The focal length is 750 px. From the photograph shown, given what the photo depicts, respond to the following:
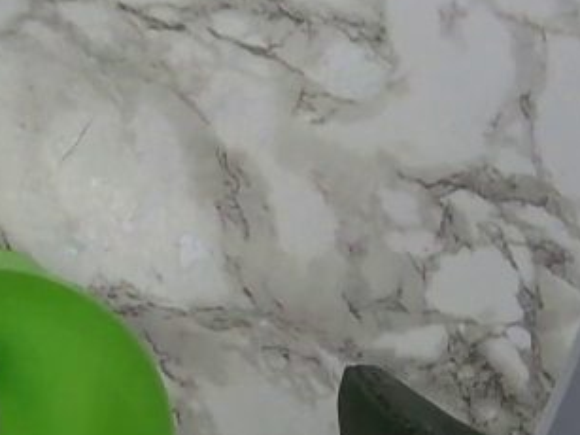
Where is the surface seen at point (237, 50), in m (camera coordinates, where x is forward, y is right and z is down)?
(0.336, -0.024, -0.073)

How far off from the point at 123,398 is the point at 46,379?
0.02 m

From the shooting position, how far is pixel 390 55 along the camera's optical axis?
1.199 ft

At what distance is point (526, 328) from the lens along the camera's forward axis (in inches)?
15.74

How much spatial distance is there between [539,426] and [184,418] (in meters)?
0.21

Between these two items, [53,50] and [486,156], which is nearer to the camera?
[53,50]

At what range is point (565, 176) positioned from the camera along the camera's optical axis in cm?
40.7

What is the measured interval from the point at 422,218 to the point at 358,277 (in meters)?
0.04

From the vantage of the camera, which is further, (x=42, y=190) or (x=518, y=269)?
(x=518, y=269)

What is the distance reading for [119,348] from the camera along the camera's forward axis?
0.505ft

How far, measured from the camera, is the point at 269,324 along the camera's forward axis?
344mm

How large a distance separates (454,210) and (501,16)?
0.10 m

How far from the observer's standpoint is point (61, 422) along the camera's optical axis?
6.09 inches

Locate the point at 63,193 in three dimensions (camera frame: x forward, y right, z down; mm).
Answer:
(307, -96, -10)

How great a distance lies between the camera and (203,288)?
332 mm

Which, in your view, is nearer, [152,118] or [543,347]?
[152,118]

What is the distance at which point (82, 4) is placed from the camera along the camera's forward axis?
31.0 cm

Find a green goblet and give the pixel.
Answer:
(0, 434)
